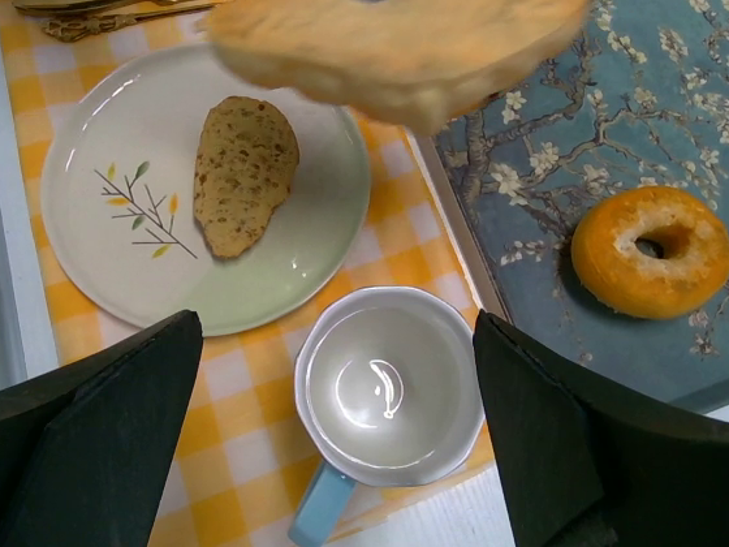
[INFO] the cup at pixel column 388, row 400 left/right of gripper: Right
[INFO] TCP advance needed to reach the cup at pixel column 388, row 400: 4 cm
